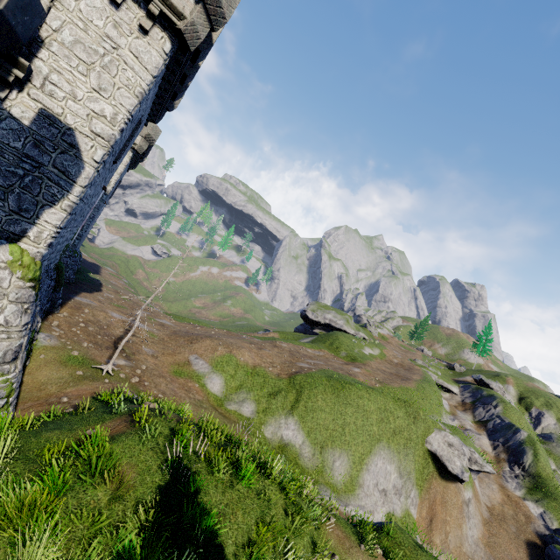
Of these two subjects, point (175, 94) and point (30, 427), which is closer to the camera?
point (30, 427)

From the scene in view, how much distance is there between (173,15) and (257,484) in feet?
54.0

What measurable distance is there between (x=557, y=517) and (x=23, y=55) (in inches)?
1647

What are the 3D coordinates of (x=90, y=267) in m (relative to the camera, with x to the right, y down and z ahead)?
(-33.19, -2.22, 49.06)

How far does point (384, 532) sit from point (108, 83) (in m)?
20.4

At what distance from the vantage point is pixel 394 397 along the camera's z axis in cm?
2352

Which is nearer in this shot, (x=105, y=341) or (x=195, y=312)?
(x=105, y=341)

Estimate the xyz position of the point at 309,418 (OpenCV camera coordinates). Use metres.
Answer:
(2.19, 10.35, 20.89)

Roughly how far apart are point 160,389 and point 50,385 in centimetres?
563

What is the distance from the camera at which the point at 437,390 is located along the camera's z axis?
3341cm

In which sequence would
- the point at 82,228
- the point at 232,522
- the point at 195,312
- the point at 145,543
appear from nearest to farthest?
the point at 145,543, the point at 232,522, the point at 82,228, the point at 195,312

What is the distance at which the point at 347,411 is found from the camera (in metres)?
21.7

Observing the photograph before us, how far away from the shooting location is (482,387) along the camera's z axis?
43562 millimetres

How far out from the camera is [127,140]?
13477 millimetres

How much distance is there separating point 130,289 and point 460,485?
170ft

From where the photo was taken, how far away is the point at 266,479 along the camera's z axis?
9211 millimetres

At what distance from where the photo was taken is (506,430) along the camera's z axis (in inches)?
1254

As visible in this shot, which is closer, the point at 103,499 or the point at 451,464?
the point at 103,499

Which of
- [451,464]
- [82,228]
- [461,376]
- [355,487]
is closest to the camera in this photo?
[355,487]

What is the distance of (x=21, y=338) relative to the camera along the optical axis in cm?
941

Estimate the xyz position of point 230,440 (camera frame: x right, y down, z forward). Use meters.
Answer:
(-1.85, 6.01, 10.48)

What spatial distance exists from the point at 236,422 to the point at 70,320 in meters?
12.8

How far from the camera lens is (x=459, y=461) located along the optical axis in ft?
66.5
